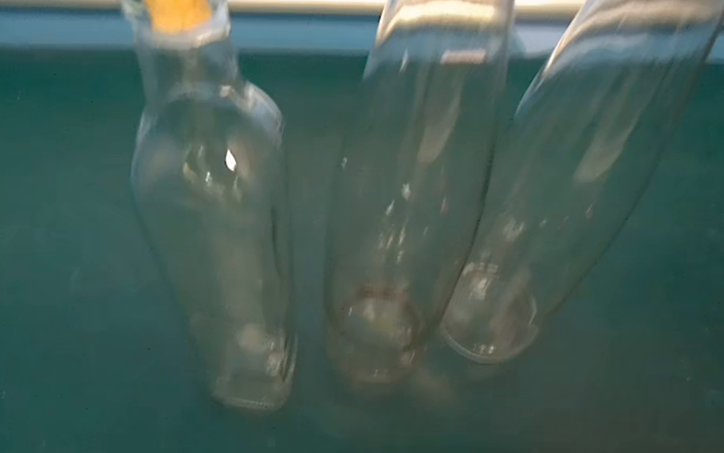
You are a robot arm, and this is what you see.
If I drew a straight line from the point at (637, 18) to the point at (212, 2), how long would it be in inches?
Answer:
5.5 inches.
Check if the point at (453, 99) is closer to camera than the point at (68, 165). Reply YES or NO.
Answer:
YES.
what's the real distance the point at (107, 340) to the point at (367, 393)
Answer in inches.
Answer:
7.0 inches.
Does the point at (367, 393) sit beyond the 30 inches mark from the camera? Reply YES or NO.
Answer:
NO.
Is the gap between the camera and the point at (212, 2) smaller than 10 inches? Reply YES or NO.
Answer:
YES.
From the camera, how far is the point at (637, 18) in inches?
Answer:
7.8 inches.
dist the point at (68, 165) to the point at (75, 279) in inches?
Answer:
3.9 inches.
The point at (107, 340) — depth in inches?
Answer:
13.6 inches.
